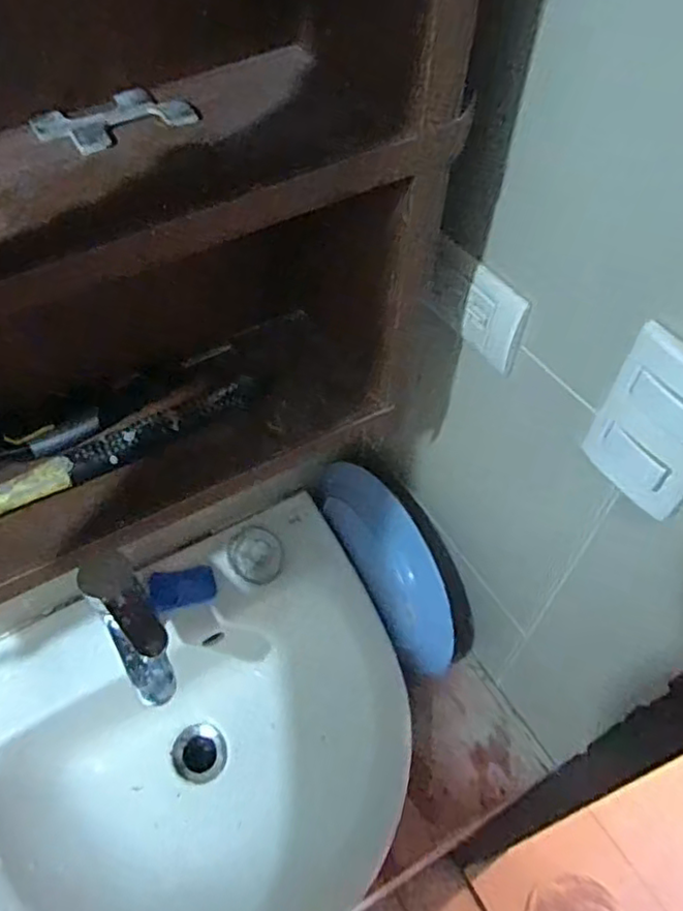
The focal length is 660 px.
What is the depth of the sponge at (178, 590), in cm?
74.0
